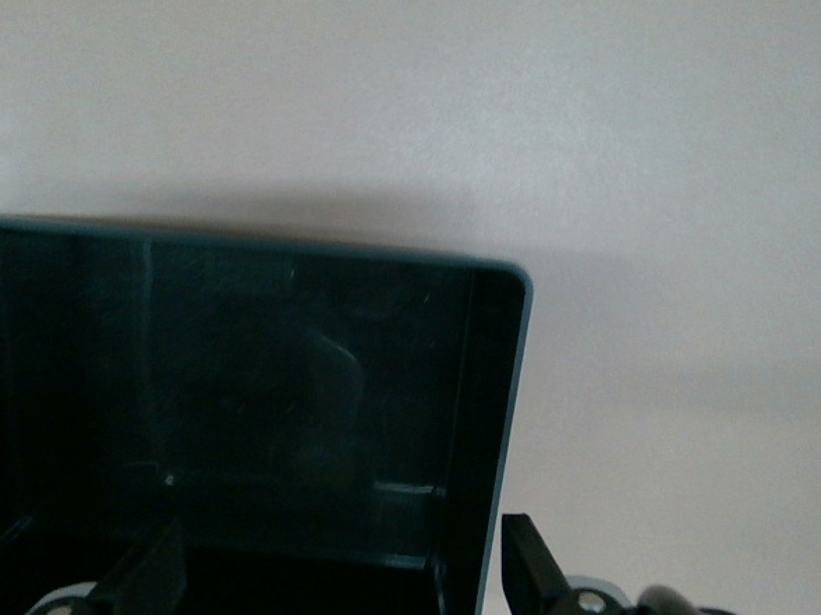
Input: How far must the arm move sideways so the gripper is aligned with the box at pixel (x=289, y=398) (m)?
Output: left by 0.044 m
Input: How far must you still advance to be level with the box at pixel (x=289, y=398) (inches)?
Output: 7.0 in
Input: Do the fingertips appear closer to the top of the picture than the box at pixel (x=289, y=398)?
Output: no
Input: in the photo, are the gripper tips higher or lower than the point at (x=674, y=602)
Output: higher
